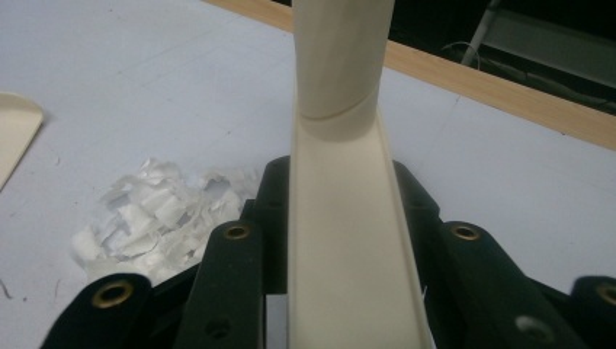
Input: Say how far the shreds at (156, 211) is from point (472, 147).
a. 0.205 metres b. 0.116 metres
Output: a
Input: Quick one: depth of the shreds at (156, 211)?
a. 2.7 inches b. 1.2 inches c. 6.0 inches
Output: c
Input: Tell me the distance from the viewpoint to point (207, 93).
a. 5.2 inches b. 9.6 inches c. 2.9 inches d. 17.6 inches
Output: b
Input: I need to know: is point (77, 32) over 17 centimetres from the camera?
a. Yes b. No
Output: a
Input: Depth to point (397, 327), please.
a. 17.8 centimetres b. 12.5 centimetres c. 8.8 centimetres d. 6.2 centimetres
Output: d
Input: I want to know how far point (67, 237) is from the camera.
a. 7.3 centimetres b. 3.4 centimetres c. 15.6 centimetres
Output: c
